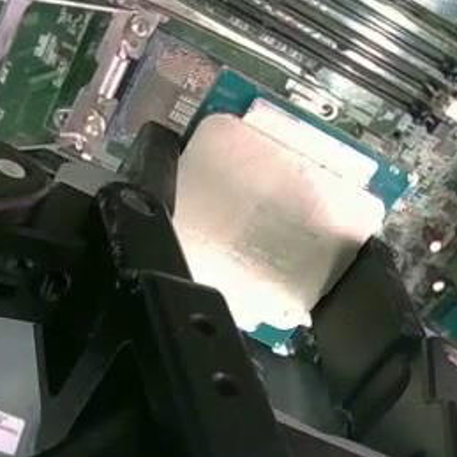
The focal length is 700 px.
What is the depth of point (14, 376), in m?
0.260
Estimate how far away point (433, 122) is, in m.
0.276
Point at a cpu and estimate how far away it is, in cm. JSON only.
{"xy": [269, 228], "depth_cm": 14.3}
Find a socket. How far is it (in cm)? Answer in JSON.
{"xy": [164, 85], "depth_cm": 28.4}
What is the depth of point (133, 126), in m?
0.293
